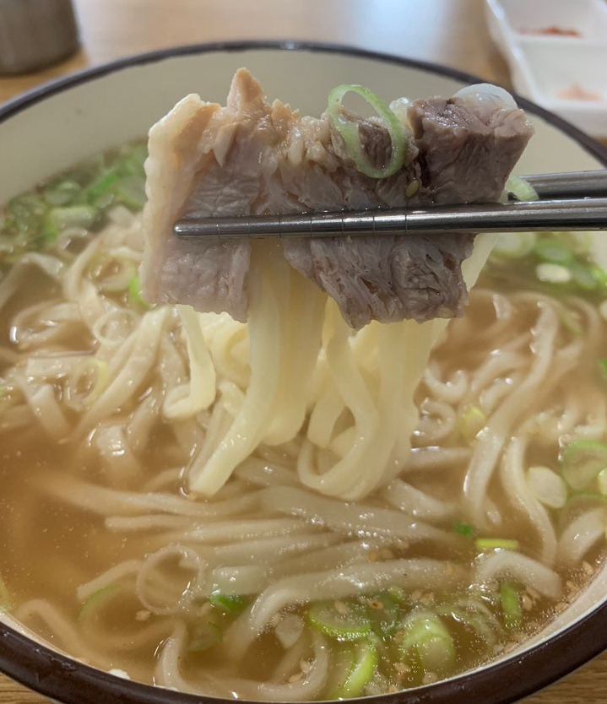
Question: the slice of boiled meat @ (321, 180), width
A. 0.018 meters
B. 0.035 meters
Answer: B. 0.035 meters

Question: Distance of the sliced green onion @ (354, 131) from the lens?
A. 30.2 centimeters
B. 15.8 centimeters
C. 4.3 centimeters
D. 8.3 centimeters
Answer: B. 15.8 centimeters

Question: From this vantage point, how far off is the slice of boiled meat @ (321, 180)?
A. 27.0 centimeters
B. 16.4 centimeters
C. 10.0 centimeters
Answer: B. 16.4 centimeters

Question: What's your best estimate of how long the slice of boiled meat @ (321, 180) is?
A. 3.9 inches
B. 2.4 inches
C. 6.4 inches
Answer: B. 2.4 inches

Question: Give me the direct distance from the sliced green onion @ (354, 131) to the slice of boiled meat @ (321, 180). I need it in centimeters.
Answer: 1.0 centimeters

